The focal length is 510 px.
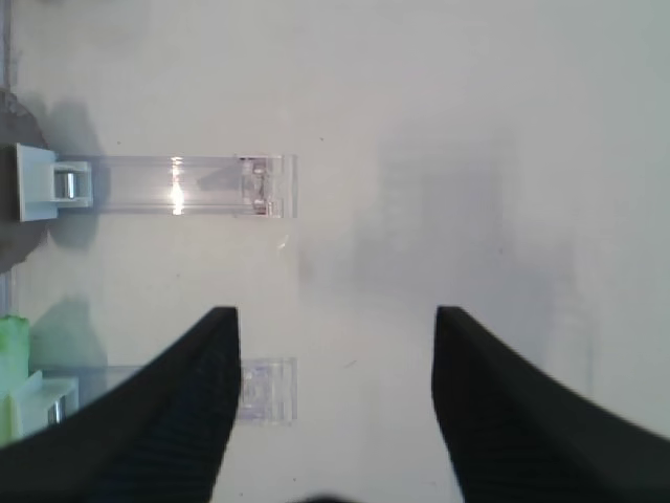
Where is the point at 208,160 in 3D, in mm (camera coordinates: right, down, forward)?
(-78, -45, 308)

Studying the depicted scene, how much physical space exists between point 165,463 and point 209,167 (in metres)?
0.25

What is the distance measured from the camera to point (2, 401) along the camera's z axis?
255 millimetres

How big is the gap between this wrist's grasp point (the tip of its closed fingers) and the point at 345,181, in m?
0.20

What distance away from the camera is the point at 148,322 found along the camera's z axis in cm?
31.1

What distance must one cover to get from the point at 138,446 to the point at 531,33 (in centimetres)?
32.5

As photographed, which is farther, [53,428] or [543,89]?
[543,89]

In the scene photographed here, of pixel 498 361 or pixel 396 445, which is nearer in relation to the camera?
pixel 498 361

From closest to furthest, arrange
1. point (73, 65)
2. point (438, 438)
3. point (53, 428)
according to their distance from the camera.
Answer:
point (53, 428) → point (73, 65) → point (438, 438)

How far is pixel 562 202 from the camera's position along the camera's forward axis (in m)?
0.32

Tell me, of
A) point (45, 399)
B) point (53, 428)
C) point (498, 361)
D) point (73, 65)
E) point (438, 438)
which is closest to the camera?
point (53, 428)

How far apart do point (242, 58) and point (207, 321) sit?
0.23 meters

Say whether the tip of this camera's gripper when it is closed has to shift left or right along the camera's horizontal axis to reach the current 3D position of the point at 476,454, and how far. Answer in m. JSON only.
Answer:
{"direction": "right", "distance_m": 0.025}

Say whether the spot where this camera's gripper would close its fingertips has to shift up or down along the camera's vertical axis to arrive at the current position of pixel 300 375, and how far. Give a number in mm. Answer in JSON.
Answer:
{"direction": "down", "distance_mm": 62}

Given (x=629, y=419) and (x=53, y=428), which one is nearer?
(x=53, y=428)

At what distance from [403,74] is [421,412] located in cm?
21.0

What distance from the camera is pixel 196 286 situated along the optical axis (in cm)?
31.2

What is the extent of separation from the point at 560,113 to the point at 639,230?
8.9 cm

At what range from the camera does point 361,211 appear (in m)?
0.32

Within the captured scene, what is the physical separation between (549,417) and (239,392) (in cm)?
7.3

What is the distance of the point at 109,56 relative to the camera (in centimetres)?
30.2

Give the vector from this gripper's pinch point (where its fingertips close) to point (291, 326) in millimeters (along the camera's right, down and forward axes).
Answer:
(-28, 31, 194)

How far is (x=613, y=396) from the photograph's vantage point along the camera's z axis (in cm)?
33.0

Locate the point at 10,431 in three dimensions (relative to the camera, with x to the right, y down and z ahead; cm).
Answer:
(-16.5, 9.9, 26.0)

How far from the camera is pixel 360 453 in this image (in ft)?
1.06

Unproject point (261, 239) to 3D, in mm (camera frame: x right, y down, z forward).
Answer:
(-47, 2, 312)

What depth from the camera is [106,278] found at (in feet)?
1.01
